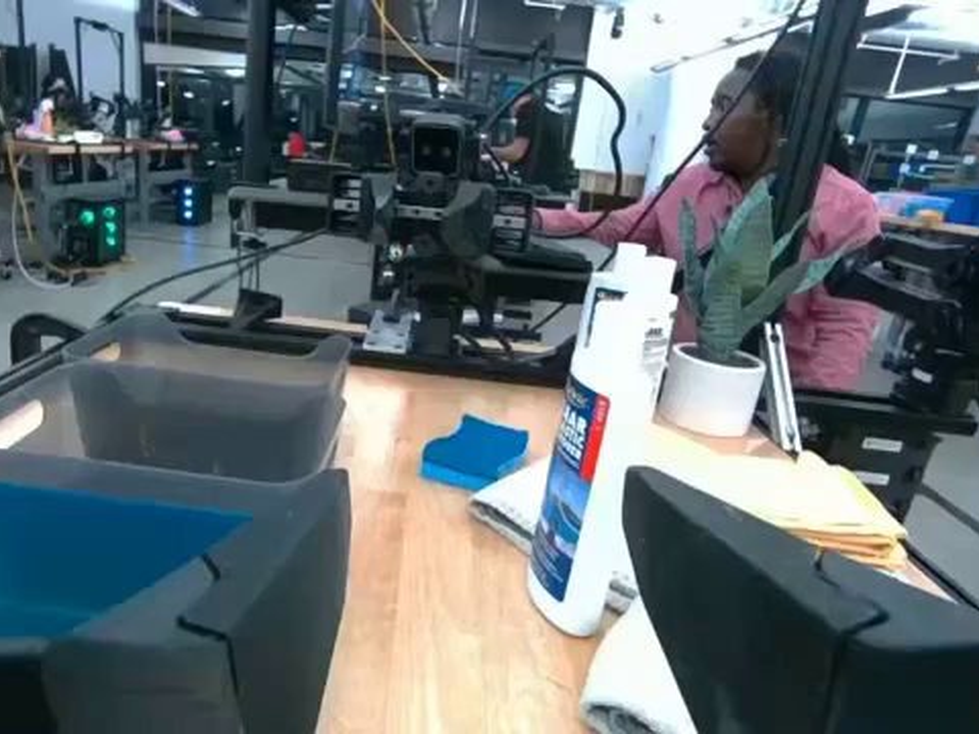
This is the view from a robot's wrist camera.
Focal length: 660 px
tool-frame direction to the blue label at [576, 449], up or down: down
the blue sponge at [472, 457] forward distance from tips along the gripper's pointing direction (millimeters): 383
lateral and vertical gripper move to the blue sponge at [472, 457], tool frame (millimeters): 30 right, 191 down
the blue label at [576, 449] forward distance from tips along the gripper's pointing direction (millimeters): 216
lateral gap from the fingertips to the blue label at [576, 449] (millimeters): 70 right
